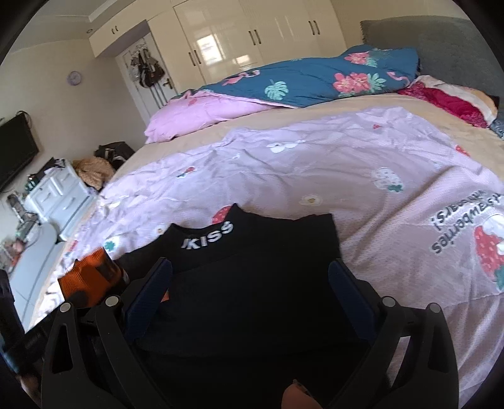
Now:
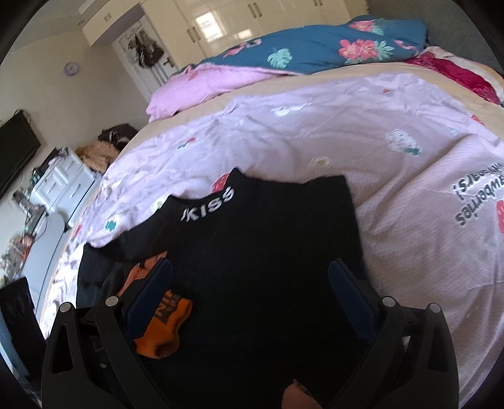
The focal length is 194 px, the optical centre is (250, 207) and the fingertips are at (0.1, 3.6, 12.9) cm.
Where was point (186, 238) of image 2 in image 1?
[187, 264]
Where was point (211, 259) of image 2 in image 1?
[212, 285]
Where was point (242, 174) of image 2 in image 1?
[240, 209]
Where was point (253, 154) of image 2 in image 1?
[249, 189]
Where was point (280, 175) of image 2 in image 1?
[275, 212]
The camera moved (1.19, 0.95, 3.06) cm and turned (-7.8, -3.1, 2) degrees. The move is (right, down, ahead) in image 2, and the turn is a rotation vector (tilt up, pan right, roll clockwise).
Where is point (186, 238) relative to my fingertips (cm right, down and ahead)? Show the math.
In image 1: (187, 264)
Lens distortion: too large to triangulate
Estimated depth ≈ 25.0 cm
Right of the camera ≈ -8.7 cm
Down from the camera ≈ 4.2 cm
From the fingertips = (right, down, depth) − fingertips = (-8.7, 4.2, 25.0) − (0.1, 3.6, 12.9) = (-8.8, 0.6, 12.1) cm
If I closed now, would that point be between the fingertips? no
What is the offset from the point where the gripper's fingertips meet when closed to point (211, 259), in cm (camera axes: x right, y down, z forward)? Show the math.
In image 1: (212, 285)
Lens distortion: small
Corrected for the turn = (212, 285) rotated by (7.8, 3.1, -2) degrees = (226, 256)
Parallax in x = 226 − 211 = 15 px
Pixels from centre = 226 − 250 = -24 px
Depth = (focal length × move right − pixels from centre × move ahead) ÷ parallax = (194 × 1.19 − (-24) × 3.06) ÷ 15 = (230.86 − (-73.44)) ÷ 15 = 304.3 ÷ 15 = 20.3 cm
Right of the camera ≈ -4.3 cm
Down from the camera ≈ 5.7 cm
From the fingertips = (right, down, depth) − fingertips = (-4.3, 5.7, 20.3) − (0.1, 3.6, 12.9) = (-4.4, 2.1, 7.4) cm
If I closed now, would that point be between the fingertips? no
